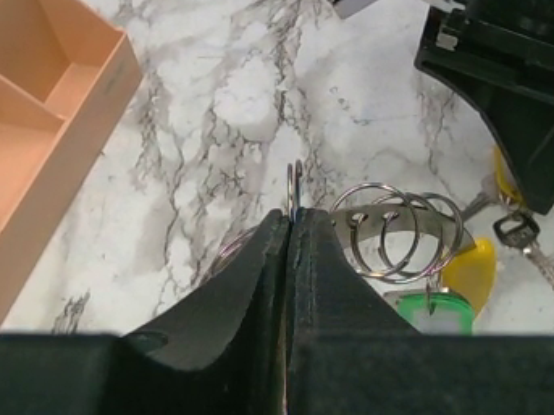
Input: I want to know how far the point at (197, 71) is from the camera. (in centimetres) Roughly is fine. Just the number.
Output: 47
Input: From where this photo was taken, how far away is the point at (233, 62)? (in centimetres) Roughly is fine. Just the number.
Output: 47
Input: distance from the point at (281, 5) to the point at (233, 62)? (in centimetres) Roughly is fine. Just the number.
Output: 7
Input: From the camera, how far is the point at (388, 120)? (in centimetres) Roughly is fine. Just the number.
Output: 42
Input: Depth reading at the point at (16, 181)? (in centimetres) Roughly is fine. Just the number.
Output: 40
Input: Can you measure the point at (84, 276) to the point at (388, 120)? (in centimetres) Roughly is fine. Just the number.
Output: 21
